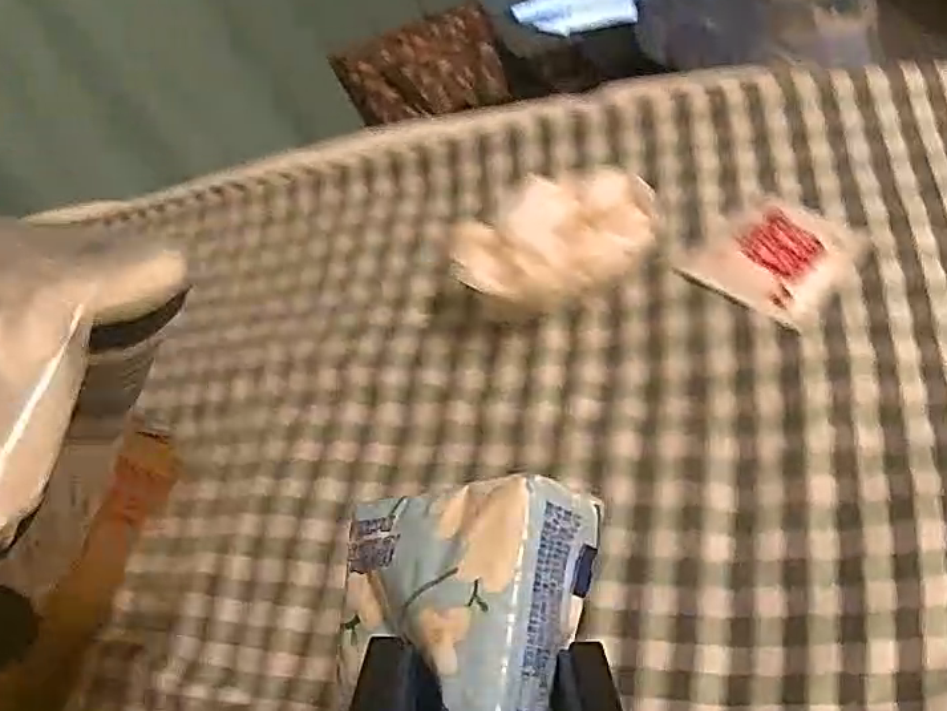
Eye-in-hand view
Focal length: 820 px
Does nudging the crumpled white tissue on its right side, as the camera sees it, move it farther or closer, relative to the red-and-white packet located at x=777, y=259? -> Farther
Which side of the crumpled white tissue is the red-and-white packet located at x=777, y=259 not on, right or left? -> Left
